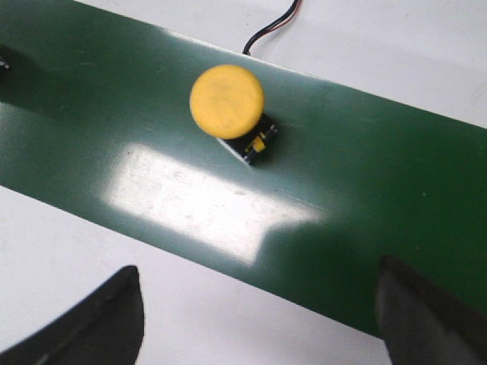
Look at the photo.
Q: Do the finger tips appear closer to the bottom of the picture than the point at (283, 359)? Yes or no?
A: no
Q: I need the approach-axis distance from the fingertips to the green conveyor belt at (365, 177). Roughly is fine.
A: 15 centimetres
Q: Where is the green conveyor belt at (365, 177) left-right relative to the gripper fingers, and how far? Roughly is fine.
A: right: 7 centimetres
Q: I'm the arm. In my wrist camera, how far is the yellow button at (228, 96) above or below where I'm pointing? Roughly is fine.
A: up: 4 centimetres
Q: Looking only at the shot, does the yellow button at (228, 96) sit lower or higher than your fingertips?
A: higher
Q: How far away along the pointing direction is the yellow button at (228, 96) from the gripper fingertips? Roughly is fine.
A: 10 centimetres
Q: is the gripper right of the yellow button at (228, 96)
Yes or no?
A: yes
